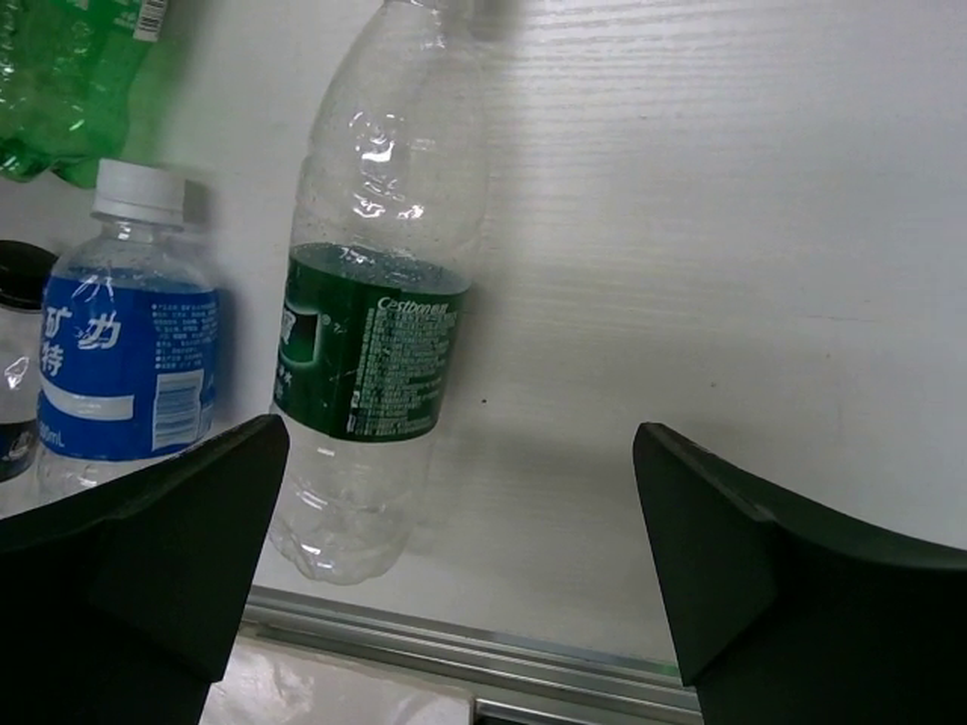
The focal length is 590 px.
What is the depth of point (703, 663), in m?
0.105
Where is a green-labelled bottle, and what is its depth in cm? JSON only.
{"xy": [372, 340], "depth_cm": 18.8}
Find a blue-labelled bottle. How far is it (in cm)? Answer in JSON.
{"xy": [129, 370], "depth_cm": 22.3}
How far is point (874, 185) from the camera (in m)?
0.195
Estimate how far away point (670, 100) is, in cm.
20.2
